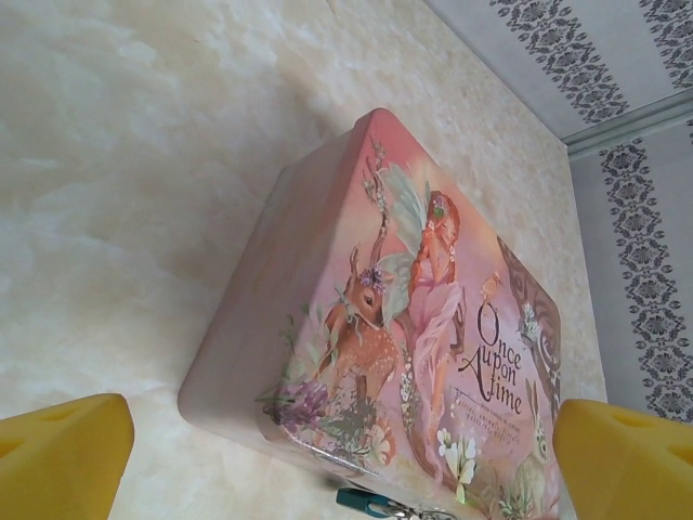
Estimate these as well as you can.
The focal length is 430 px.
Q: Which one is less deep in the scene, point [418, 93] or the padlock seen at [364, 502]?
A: padlock seen at [364, 502]
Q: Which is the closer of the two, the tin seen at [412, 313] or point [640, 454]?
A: point [640, 454]
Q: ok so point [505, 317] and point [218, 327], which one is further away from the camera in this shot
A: point [505, 317]
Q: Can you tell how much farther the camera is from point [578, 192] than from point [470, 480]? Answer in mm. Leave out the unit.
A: 596
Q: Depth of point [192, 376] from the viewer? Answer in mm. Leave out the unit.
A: 207
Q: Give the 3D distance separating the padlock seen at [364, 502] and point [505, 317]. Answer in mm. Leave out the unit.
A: 144
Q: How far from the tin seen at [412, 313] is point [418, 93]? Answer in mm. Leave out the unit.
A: 304
